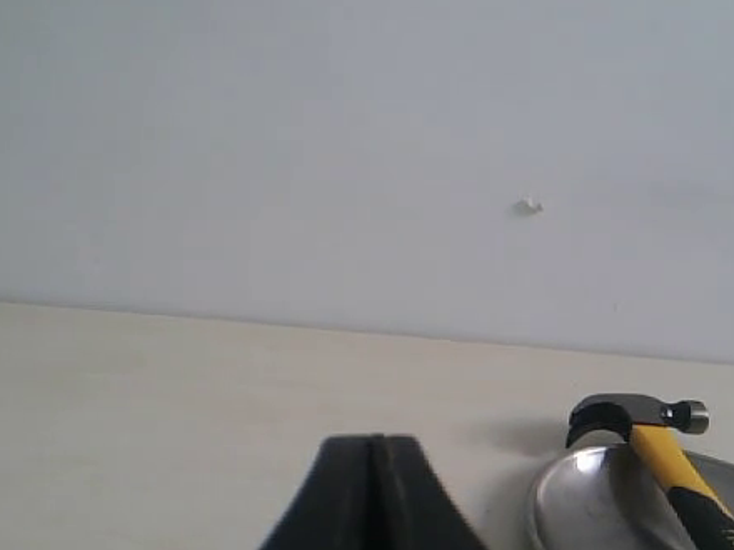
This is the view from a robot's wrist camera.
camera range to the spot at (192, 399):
58.0 cm
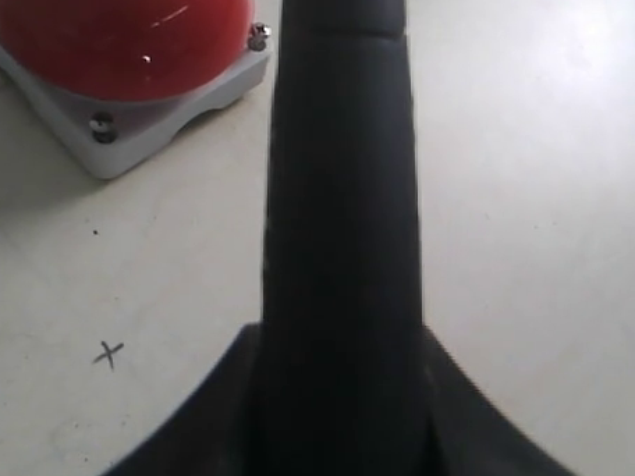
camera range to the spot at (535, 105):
33.1 cm
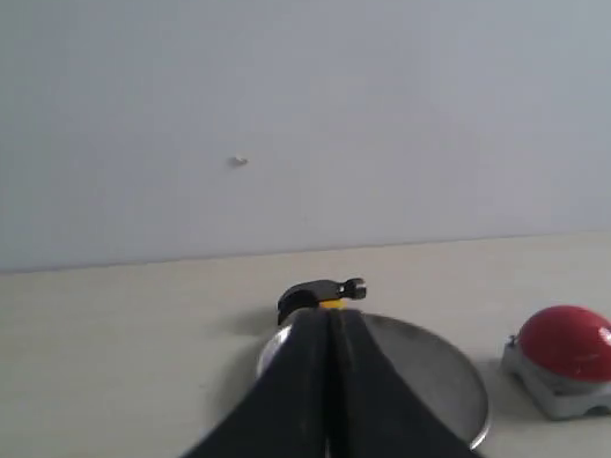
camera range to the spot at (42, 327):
56.1 cm
